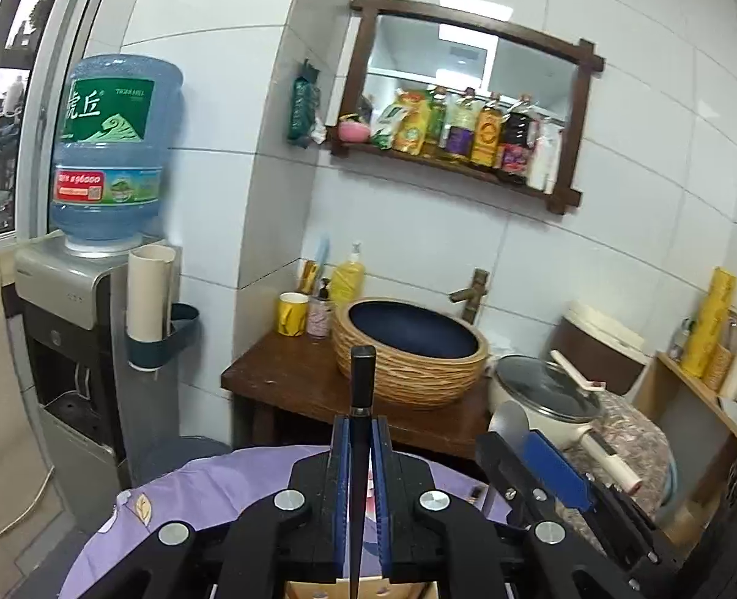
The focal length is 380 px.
Along the optical axis, the point at <648, 313> is offset behind the point at <288, 378> by 18.8cm.
A string stretched from the point at <592, 364> to the point at <259, 336> would measure 91.4cm.
From where the picture was taken, the point at <592, 364> is about 87.4cm away.
Between the point at <372, 258> and the point at <622, 482>, the nearer to the camera turns out to be the point at <622, 482>.
